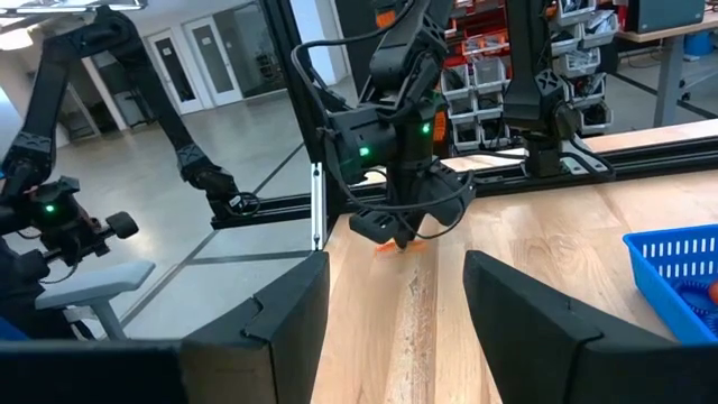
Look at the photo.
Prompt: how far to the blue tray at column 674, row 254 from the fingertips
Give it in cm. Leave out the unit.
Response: 39.4

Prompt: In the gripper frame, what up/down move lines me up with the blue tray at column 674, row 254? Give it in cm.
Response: 11.7 down

